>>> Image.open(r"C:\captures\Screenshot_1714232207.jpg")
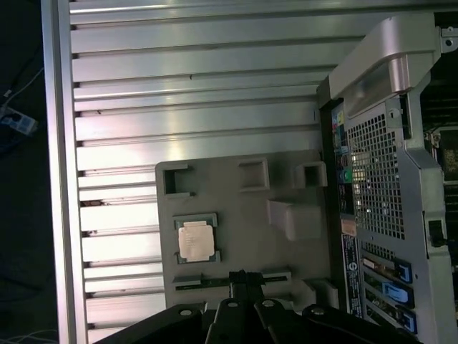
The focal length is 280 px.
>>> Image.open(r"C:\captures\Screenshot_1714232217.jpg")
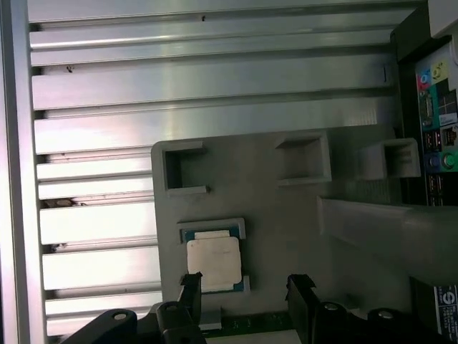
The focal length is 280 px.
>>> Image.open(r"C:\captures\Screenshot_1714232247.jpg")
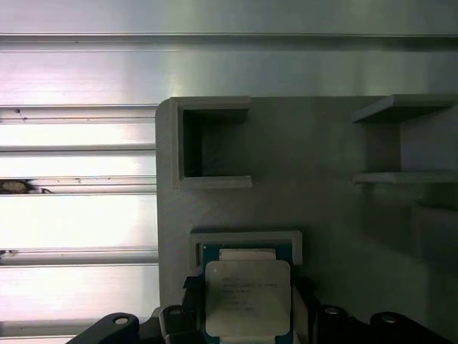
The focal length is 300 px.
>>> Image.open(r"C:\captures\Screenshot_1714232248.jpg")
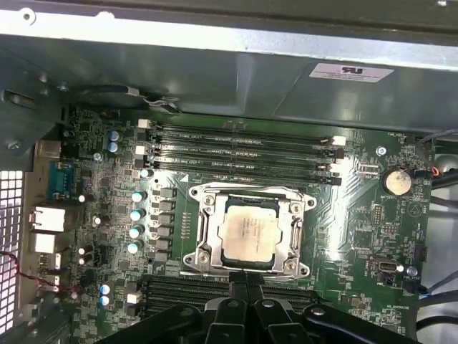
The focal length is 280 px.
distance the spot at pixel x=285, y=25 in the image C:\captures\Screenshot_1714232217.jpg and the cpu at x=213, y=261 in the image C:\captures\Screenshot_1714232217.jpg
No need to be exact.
Around 0.22 m.
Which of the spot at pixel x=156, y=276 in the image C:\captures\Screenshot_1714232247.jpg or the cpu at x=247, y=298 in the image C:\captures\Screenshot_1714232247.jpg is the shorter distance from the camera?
the cpu at x=247, y=298 in the image C:\captures\Screenshot_1714232247.jpg
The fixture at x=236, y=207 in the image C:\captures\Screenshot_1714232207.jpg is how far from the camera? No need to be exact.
Roughly 0.37 m from the viewpoint.
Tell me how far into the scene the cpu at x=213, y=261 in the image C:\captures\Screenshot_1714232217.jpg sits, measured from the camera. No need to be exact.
Looks like 0.23 m.
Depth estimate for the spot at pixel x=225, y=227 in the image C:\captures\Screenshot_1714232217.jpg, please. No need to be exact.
Its depth is about 0.23 m.
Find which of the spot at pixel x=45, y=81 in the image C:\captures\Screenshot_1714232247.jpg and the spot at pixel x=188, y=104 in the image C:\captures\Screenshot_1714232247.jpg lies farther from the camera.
The spot at pixel x=45, y=81 in the image C:\captures\Screenshot_1714232247.jpg sits farther back.
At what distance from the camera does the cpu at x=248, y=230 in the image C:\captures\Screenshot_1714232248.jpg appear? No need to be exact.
0.23 m, roughly.
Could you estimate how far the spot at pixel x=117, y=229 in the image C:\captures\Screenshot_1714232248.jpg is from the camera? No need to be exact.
Approximately 0.24 m.
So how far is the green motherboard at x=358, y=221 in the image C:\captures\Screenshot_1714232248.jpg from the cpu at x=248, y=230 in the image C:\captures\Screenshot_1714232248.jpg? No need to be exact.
Looks like 0.09 m.
